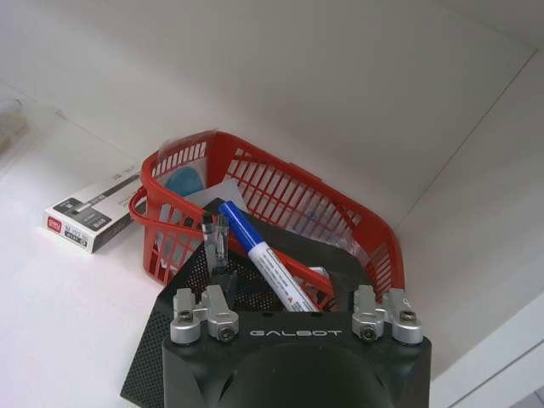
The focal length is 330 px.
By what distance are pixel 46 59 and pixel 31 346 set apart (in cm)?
40.9

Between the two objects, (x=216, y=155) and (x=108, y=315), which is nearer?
(x=108, y=315)

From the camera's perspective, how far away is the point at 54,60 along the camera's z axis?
461mm

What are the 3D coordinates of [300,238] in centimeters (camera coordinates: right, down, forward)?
(3.5, 3.5, 37.0)

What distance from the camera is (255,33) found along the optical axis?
0.37 m

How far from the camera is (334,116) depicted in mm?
378

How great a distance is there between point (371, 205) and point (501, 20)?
214 millimetres

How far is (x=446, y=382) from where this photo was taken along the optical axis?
0.605 feet

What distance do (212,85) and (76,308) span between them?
283 millimetres

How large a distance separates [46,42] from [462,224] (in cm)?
55.3

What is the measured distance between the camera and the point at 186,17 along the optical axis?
0.38 metres

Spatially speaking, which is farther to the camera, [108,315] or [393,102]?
[393,102]

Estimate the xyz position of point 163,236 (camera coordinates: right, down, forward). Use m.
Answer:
(-0.092, 0.026, 0.289)

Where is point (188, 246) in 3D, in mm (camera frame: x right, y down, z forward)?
(-68, 34, 279)

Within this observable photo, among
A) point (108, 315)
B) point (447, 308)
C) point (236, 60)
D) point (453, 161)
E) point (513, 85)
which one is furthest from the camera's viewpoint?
point (236, 60)

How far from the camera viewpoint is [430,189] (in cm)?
36.6

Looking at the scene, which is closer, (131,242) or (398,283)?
(398,283)

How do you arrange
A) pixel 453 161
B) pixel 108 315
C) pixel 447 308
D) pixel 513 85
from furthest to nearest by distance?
pixel 453 161
pixel 513 85
pixel 108 315
pixel 447 308

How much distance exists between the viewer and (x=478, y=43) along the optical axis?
12.24 inches

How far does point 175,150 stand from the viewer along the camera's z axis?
1.068 ft

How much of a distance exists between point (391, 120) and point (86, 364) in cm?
36.2

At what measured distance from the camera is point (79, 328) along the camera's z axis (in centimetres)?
26.2

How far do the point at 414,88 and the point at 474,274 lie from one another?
8.46 inches
